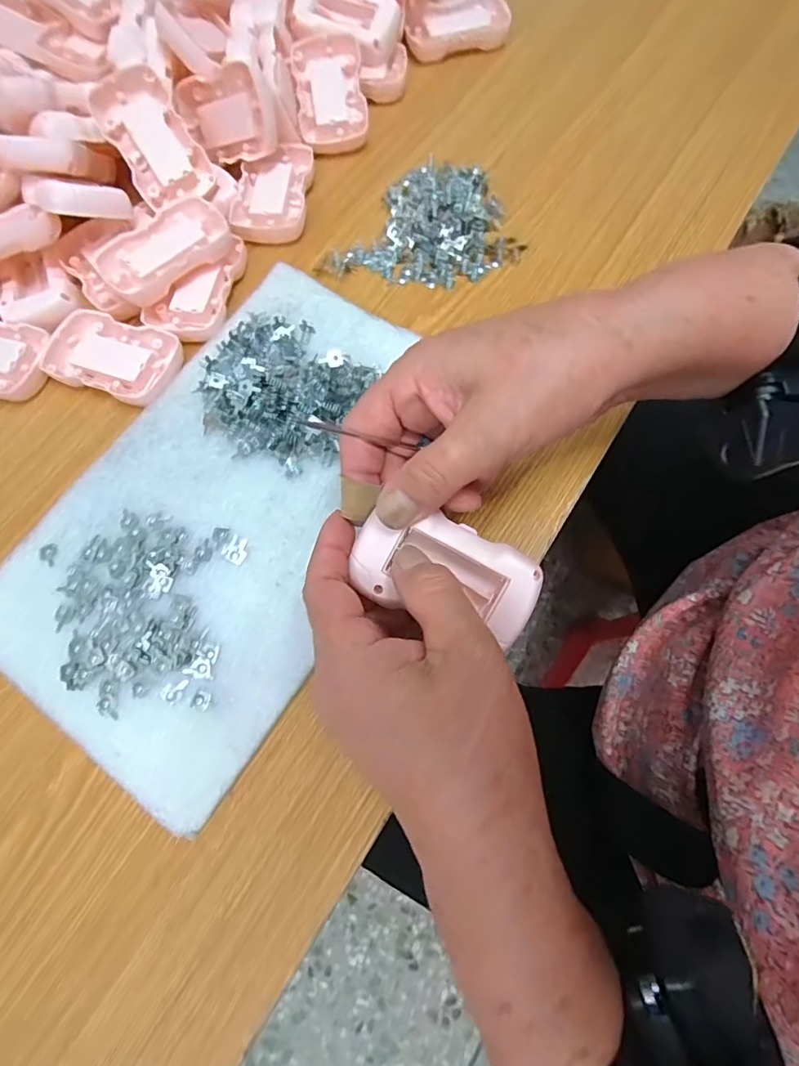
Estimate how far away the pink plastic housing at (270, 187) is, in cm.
37.9
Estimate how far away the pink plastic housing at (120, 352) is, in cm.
33.6
